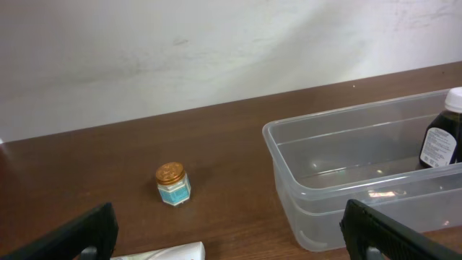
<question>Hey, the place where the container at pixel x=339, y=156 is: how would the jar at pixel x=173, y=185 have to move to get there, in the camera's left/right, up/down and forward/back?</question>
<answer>Right by 234 millimetres, up by 36 millimetres, forward by 23 millimetres.</answer>
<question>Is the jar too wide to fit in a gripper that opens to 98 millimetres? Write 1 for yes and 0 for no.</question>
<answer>0</answer>
